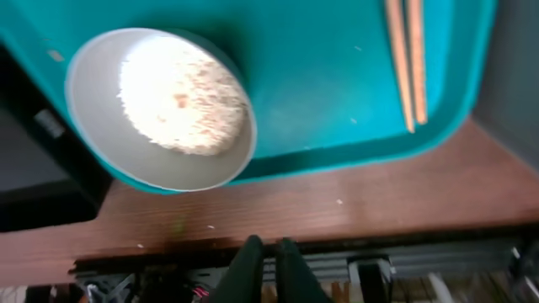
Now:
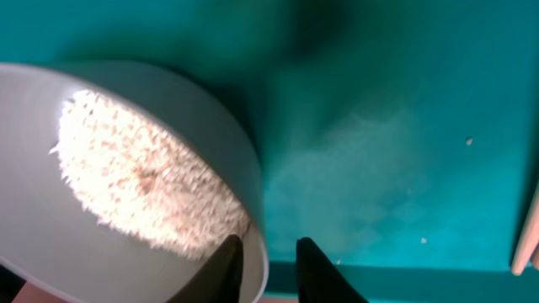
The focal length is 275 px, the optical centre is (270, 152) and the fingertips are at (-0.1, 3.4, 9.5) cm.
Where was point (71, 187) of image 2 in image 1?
[129, 119]
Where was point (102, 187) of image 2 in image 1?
[151, 114]
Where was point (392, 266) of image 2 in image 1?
[339, 144]
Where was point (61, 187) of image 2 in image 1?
[124, 119]
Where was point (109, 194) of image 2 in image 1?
[156, 116]
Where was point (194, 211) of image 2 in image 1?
[211, 117]
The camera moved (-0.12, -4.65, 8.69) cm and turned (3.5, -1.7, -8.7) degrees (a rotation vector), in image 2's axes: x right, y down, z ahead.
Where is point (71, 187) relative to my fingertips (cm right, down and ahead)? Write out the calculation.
Same point in image 1: (129, 119)
Lens distortion: small
Corrected for the turn = (129, 119) rotated by (-3.5, 1.7, 8.7) degrees = (145, 116)
Disparity in x = 145 - 71 = 74 px
Pixels from centre = 145 - 270 = -125 px
Depth = (focal length × move right - pixels from centre × move ahead) / disparity = (275 × (-0.12) - (-125) × 8.69) / 74 = (-33 - (-1086.25)) / 74 = 1053.25 / 74 = 14.2 cm
Right of the camera ≈ -10.4 cm
Down from the camera ≈ 1.9 cm
Offset = (right, down, depth) - fingertips = (-10.4, 1.9, 14.2) - (-0.1, 3.4, 9.5) = (-10.3, -1.5, 4.7) cm
Would closing now pinch that exact spot? no
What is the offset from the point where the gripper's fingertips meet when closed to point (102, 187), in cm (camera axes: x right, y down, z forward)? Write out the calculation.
Same point in image 1: (151, 114)
Lens distortion: small
Corrected for the turn = (151, 114) rotated by (-3.5, 1.7, 8.7) degrees = (167, 115)
Disparity in y = 115 - 187 = -72 px
Pixels from centre = 115 - 152 = -37 px
Depth = (focal length × move down - pixels from centre × move ahead) / disparity = (275 × (-4.65) - (-37) × 8.69) / (-72) = (-1278.75 - (-321.53)) / (-72) = -957.22 / (-72) = 13.3 cm
Right of the camera = (x - centre x) × depth / focal length = (102 - 270) × 13.3 / 275 = -8.1 cm
Down from the camera = (y - centre y) × depth / focal length = (187 - 152) × 13.3 / 275 = 1.7 cm
Offset = (right, down, depth) - fingertips = (-8.1, 1.7, 13.3) - (-0.1, 3.4, 9.5) = (-8.0, -1.7, 3.8) cm
Would closing now pinch that exact spot? no
